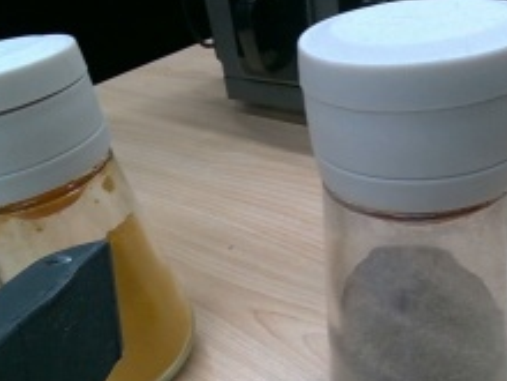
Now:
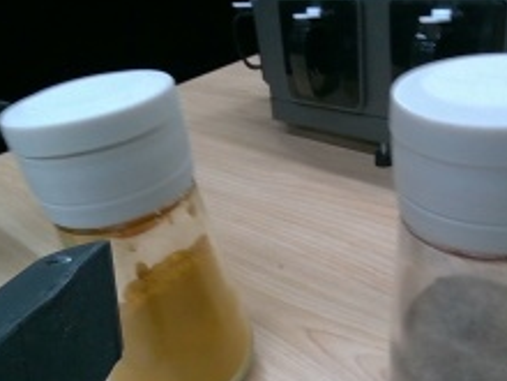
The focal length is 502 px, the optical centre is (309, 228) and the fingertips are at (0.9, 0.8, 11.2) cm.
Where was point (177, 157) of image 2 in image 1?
[84, 125]
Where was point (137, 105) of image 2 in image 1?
[27, 66]
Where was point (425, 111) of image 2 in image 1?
[327, 55]
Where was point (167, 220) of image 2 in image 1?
[81, 197]
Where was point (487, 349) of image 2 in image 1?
[426, 320]
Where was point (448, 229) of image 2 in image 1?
[366, 188]
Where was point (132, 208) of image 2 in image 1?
[34, 183]
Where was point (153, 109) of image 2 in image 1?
[47, 71]
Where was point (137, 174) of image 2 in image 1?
[35, 144]
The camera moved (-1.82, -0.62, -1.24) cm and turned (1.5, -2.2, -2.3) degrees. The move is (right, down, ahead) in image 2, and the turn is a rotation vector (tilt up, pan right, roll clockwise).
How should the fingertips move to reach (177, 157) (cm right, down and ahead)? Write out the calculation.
Same point in image 1: (84, 125)
Lens distortion: small
Corrected for the turn = (84, 125) rotated by (-1.5, 2.2, 2.3) degrees = (112, 132)
Disparity in x = 112 - 177 = -65 px
Pixels from centre = 112 - 309 = -197 px
Depth = (focal length * move right - pixels from centre * move ahead) / disparity = (502 * (-1.82) - (-197) * (-1.24)) / (-65) = (-913.64 - 244.28) / (-65) = -1157.92 / (-65) = 17.8 cm
Right of the camera = (x - centre x) * depth / focal length = (177 - 309) * 17.8 / 502 = -4.7 cm
Down from the camera = (y - centre y) * depth / focal length = (157 - 228) * 17.8 / 502 = -2.5 cm
Offset = (right, down, depth) - fingertips = (-4.7, -2.5, 17.8) - (0.9, 0.8, 11.2) = (-5.6, -3.3, 6.6) cm
Is that point where the fingertips would close? no
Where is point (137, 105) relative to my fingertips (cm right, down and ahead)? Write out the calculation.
Same point in image 1: (27, 66)
Lens distortion: small
Corrected for the turn = (27, 66) rotated by (-1.5, 2.2, 2.3) degrees = (60, 73)
Disparity in x = 60 - 137 = -77 px
Pixels from centre = 60 - 309 = -249 px
Depth = (focal length * move right - pixels from centre * move ahead) / disparity = (502 * (-1.82) - (-249) * (-1.24)) / (-77) = (-913.64 - 308.76) / (-77) = -1222.4 / (-77) = 15.9 cm
Right of the camera = (x - centre x) * depth / focal length = (137 - 309) * 15.9 / 502 = -5.4 cm
Down from the camera = (y - centre y) * depth / focal length = (105 - 228) * 15.9 / 502 = -3.9 cm
Offset = (right, down, depth) - fingertips = (-5.4, -3.9, 15.9) - (0.9, 0.8, 11.2) = (-6.3, -4.7, 4.7) cm
Is that point where the fingertips would close? no
